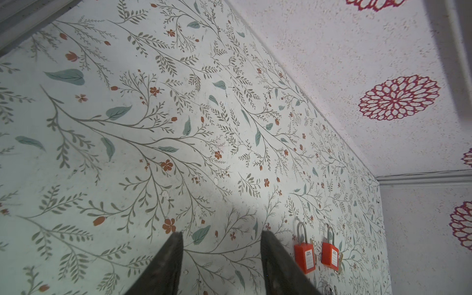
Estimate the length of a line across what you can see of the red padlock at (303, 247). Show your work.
Real size ≈ 4.3 cm
Edge pixels: (294, 250), (313, 245)
Apparent size = √((313 - 294)² + (250 - 245)²) = 20 px
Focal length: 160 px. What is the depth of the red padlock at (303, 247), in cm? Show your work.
Distance = focal length · real size / apparent size = 160 · 4.3 / 20 = 34.4 cm
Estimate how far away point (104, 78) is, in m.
0.215
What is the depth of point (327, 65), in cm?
48.7
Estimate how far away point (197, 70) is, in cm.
30.4
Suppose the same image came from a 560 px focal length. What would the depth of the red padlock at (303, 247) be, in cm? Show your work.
Distance = focal length · real size / apparent size = 560 · 4.3 / 20 = 120.4 cm
